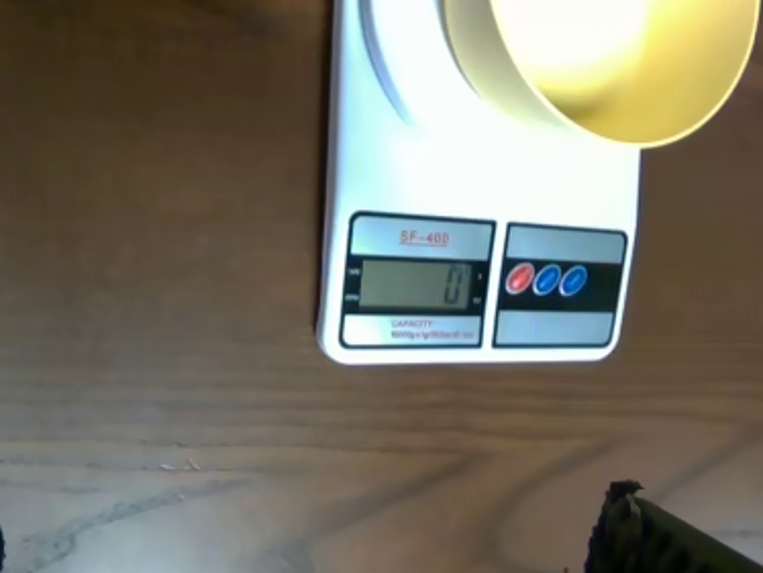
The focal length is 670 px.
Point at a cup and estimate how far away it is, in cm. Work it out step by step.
Pixel: (604, 19)
Opposite edges: (449, 38), (753, 38)
Size in pixels = 753 - 449 = 304 px
Physical size ≈ 11.3 cm
Depth = focal length · physical size / size in pixels = 670 · 11.3 / 304 = 24.9 cm
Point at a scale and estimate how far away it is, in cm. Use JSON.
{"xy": [482, 202], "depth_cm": 27.8}
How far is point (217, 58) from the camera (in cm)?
26.1
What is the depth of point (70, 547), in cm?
25.1
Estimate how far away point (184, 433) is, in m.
0.264
